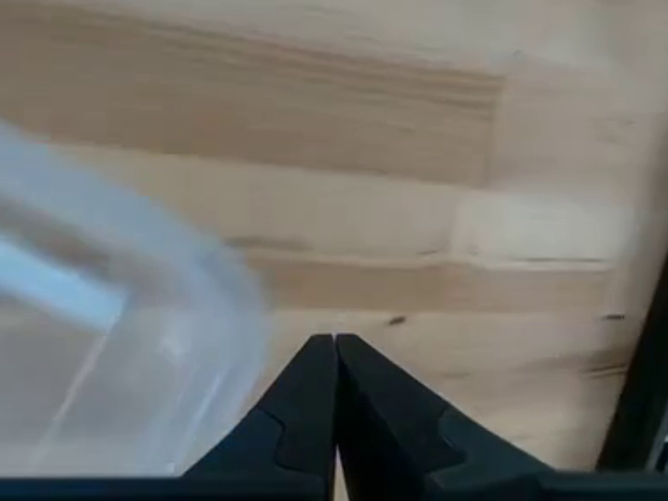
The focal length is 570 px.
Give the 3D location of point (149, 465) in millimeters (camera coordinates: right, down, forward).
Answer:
(-57, 67, 170)

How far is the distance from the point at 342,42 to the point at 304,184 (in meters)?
0.041

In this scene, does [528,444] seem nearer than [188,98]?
No

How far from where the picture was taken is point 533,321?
223 mm

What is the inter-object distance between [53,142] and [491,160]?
0.134 metres

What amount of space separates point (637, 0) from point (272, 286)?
0.156 meters

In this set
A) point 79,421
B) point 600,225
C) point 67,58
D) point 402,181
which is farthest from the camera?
point 600,225

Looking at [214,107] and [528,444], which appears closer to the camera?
[214,107]

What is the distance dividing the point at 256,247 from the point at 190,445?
2.64 inches

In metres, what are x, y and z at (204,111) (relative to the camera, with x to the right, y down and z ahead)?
(-0.034, -0.037, 0.148)

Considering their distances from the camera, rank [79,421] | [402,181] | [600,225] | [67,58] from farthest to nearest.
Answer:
[600,225]
[402,181]
[79,421]
[67,58]

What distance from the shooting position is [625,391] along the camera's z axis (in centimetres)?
25.7

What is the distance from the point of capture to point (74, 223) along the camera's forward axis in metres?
0.141

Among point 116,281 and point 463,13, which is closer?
point 116,281

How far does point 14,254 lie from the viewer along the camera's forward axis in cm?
13.7

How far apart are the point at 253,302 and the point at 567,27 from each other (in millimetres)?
134

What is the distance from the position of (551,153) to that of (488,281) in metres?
0.049

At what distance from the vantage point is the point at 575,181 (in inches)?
8.32

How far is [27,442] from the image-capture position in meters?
0.151

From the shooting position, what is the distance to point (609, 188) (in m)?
0.219

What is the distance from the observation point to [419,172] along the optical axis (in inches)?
7.17

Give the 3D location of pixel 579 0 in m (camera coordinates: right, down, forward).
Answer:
(0.078, -0.080, 0.190)

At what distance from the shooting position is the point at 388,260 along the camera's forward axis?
18.6 centimetres
